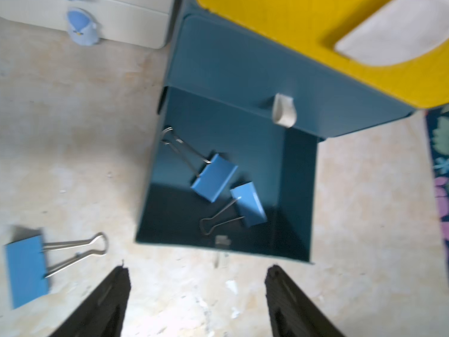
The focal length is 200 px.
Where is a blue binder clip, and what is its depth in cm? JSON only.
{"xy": [244, 196], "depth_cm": 25.9}
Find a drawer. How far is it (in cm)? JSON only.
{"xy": [229, 65], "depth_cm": 13.9}
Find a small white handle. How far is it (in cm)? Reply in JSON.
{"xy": [284, 115], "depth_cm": 15.3}
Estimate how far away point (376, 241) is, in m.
0.334
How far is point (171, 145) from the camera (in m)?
0.244
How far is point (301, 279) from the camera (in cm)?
27.8
